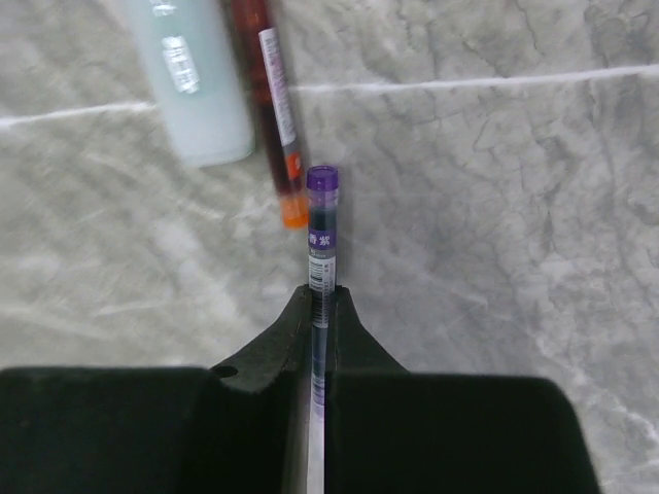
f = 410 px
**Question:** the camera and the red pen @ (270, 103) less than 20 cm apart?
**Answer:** yes

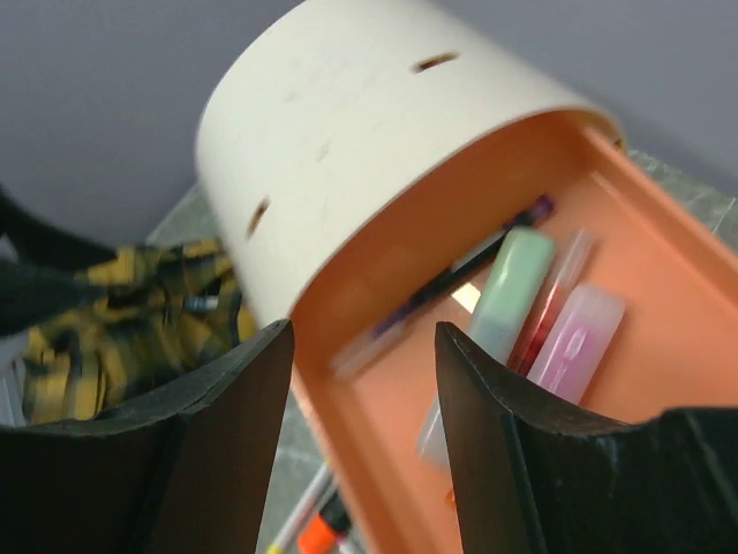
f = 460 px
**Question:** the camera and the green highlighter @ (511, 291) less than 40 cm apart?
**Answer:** yes

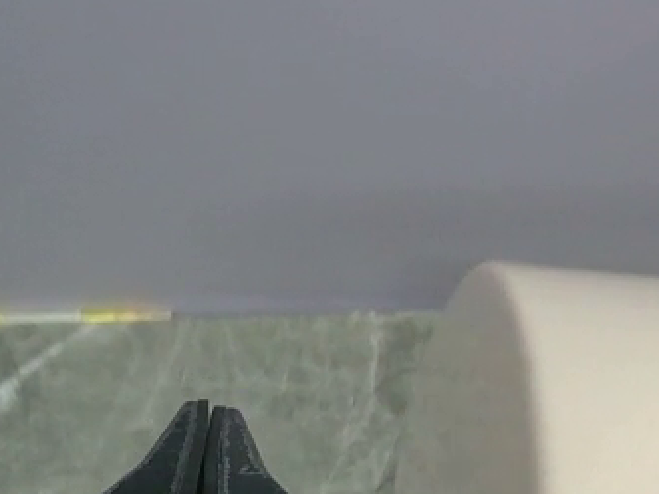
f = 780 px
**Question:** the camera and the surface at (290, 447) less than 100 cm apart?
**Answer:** yes

